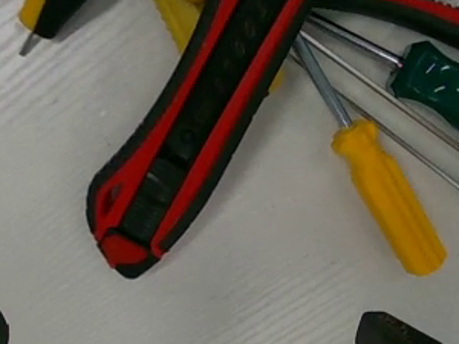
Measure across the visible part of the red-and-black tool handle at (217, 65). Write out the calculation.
Real size ≈ 3.0 cm
Edge pixels: (188, 48), (265, 93)
Apparent size = √((265 − 188)² + (93 − 48)²) = 89 px
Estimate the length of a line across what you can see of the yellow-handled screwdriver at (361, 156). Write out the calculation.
Real size ≈ 1.4 cm
Edge pixels: (348, 165), (381, 145)
Apparent size = √((381 − 348)² + (165 − 145)²) = 39 px
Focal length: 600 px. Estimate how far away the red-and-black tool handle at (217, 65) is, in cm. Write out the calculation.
Depth = focal length × real size ÷ apparent size = 600 × 3.0 ÷ 89 = 20.2 cm
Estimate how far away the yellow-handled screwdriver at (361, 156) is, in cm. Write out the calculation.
Depth = focal length × real size ÷ apparent size = 600 × 1.4 ÷ 39 = 21.5 cm
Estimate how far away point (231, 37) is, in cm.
19.8
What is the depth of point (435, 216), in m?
0.247
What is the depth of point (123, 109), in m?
0.237
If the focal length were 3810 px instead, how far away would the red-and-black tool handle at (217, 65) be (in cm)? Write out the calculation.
Depth = focal length × real size ÷ apparent size = 3810 × 3.0 ÷ 89 = 128.4 cm
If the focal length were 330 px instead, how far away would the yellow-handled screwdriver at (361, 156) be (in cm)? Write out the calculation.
Depth = focal length × real size ÷ apparent size = 330 × 1.4 ÷ 39 = 11.8 cm
